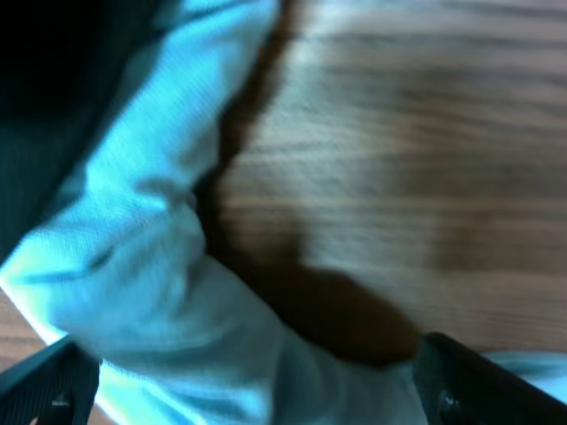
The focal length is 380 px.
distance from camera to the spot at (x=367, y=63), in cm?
9.9 centimetres

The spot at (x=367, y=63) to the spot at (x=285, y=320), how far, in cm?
8.5 centimetres

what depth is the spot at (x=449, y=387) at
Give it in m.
0.081 metres

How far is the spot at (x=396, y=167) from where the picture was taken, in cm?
10.7 centimetres

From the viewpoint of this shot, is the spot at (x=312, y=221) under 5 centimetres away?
No

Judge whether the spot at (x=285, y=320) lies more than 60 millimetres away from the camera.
Yes

